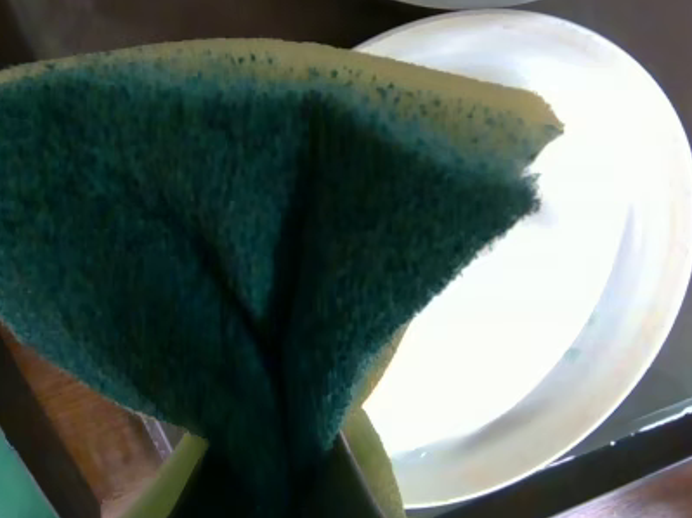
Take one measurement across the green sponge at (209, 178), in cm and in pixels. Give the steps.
Physical span ≈ 5.1 cm
Edge pixels: (51, 62), (404, 322)
Span in pixels = √((404 − 51)² + (322 − 62)²) = 438 px
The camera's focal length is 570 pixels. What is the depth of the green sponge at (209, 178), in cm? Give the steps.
Distance = focal length × physical span / span in pixels = 570 × 5.1 / 438 = 6.6 cm
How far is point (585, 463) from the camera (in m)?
0.27
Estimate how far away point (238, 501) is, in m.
0.07
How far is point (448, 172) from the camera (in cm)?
6.2
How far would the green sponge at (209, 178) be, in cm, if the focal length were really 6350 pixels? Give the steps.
Distance = focal length × physical span / span in pixels = 6350 × 5.1 / 438 = 73.9 cm
